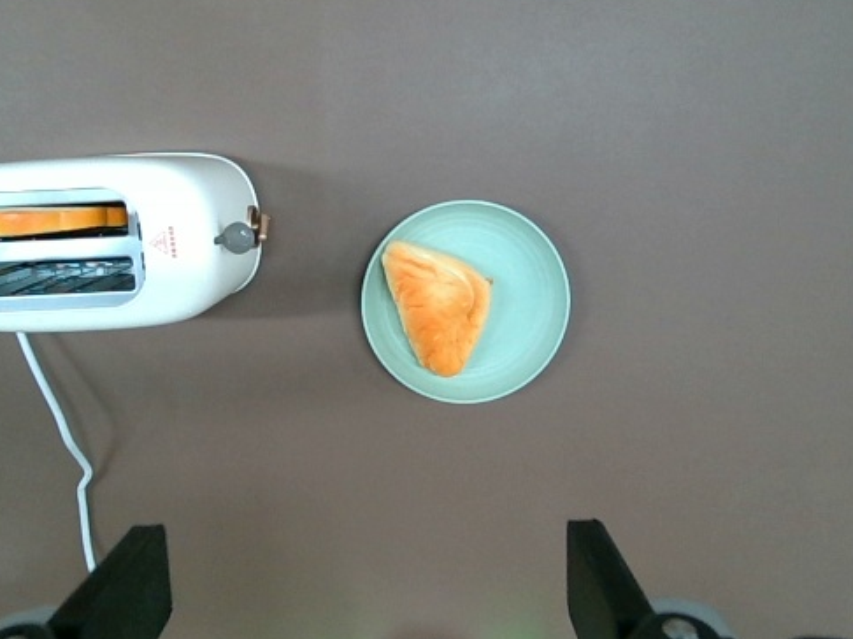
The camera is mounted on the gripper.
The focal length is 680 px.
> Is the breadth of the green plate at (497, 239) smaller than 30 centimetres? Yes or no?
yes
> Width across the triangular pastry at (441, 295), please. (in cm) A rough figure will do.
Close to 10 centimetres.
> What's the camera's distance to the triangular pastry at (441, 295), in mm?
That's 619 millimetres.
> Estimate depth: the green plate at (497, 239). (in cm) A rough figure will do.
It's roughly 65 centimetres from the lens.
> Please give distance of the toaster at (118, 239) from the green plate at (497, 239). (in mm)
About 334 millimetres apart.
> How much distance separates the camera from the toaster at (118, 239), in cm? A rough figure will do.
Looks like 50 centimetres.
